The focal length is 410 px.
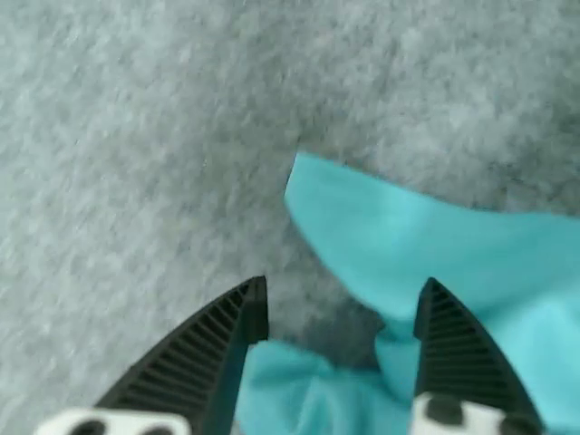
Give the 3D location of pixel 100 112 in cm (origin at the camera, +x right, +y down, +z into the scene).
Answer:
(-8.9, -5.0, 19.5)

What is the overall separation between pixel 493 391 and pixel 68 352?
184 mm

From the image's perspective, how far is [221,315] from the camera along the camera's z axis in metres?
0.110

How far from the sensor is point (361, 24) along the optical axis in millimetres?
183

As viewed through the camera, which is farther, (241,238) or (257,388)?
(241,238)

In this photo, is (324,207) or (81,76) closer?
(324,207)

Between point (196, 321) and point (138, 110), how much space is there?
12.6 centimetres

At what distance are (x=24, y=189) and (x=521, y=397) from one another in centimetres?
21.5

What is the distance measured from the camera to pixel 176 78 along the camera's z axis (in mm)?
191

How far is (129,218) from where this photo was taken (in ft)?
0.631

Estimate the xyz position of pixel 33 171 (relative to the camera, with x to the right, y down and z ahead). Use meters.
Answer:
(-0.123, -0.022, 0.198)

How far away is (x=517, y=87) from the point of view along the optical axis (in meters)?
0.176

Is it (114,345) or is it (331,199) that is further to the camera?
(114,345)

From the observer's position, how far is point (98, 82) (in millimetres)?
195

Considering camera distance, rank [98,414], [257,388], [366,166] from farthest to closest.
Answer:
1. [366,166]
2. [257,388]
3. [98,414]

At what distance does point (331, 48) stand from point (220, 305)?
0.422ft

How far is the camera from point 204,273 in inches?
7.38

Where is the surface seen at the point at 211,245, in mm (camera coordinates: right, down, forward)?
(-35, 12, 188)

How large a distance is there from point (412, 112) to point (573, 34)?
7.5 cm

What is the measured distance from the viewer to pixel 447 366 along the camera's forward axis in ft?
0.292

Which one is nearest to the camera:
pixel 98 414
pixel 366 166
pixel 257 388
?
pixel 98 414

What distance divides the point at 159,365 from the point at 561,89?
0.618 ft

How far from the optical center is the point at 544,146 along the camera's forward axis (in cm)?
17.5
